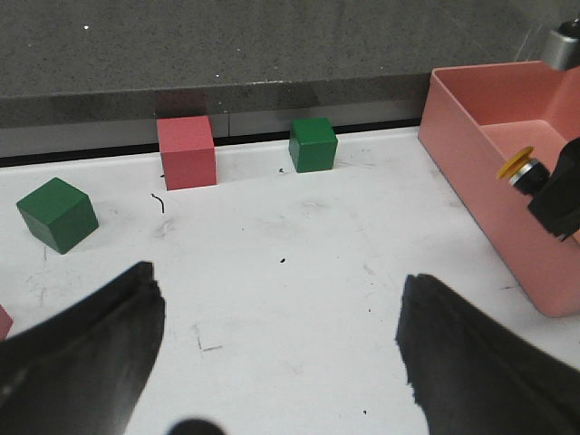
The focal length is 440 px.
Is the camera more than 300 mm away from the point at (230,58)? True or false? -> true
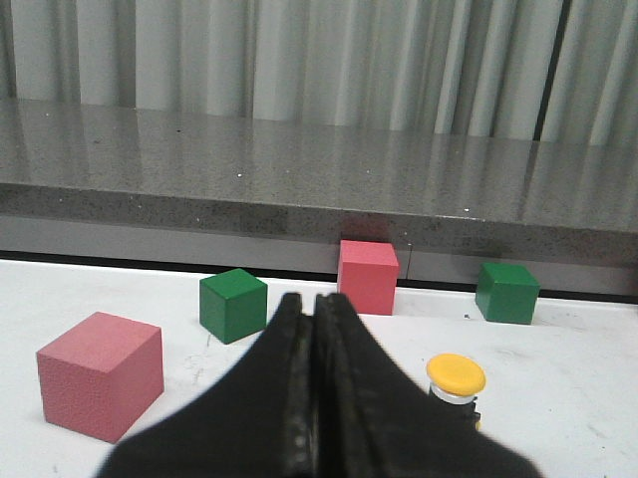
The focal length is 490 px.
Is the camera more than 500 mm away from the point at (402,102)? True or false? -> true
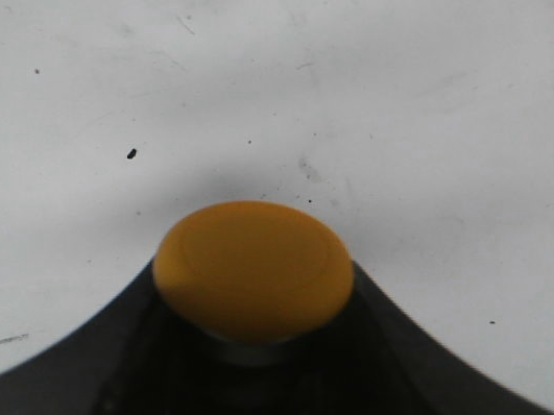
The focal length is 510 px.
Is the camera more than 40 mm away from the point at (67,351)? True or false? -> true
